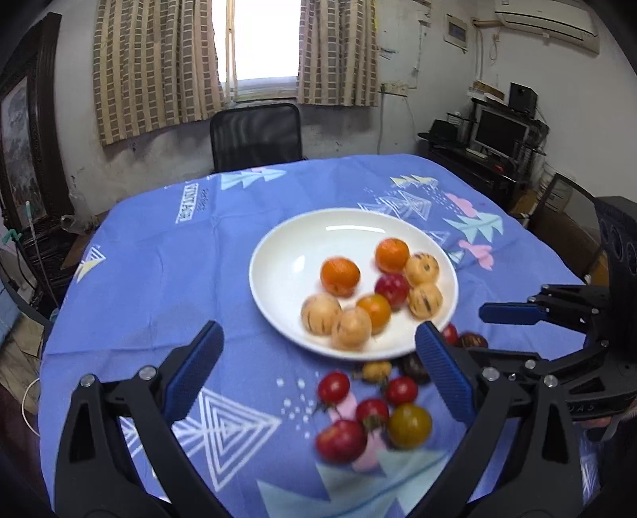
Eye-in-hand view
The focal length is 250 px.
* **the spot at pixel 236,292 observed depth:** 290 millimetres
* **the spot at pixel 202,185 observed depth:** 530 millimetres
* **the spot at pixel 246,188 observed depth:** 503 millimetres
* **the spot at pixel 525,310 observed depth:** 134 millimetres
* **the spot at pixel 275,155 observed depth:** 1083 millimetres
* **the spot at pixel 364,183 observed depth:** 541 millimetres
